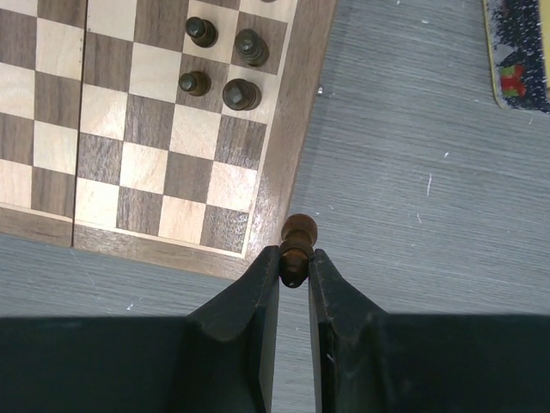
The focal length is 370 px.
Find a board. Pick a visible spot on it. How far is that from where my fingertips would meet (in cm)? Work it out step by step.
Where the fingertips would meet: at (292, 256), depth ≈ 14.9 cm
Board: at (189, 163), depth ≈ 24.6 cm
Ahead = object depth - fingertip depth = 24.6 - 14.9 = 9.7 cm
Right of the fingertips ≈ -7.0 cm
Down from the fingertips ≈ -5.0 cm
Distance = sqrt(ahead^2 + right^2 + down^2) = sqrt(9.7^2 + (-7.0)^2 + (-5.0)^2) = 13.0 cm
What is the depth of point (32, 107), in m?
0.235
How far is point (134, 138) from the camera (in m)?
0.241
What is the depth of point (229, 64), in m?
0.229
